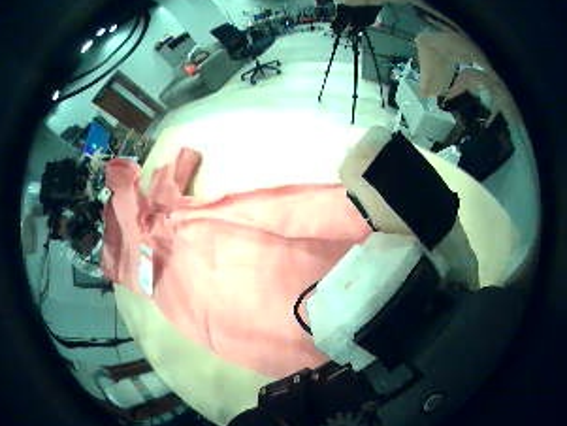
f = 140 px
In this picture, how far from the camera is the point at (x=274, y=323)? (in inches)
5.4 in
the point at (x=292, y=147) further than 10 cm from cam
yes
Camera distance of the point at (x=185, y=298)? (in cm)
16.5 cm
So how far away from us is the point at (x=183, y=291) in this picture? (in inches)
6.6 in
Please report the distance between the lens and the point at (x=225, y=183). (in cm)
20.9 cm
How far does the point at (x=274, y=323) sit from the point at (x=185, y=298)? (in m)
0.141 m
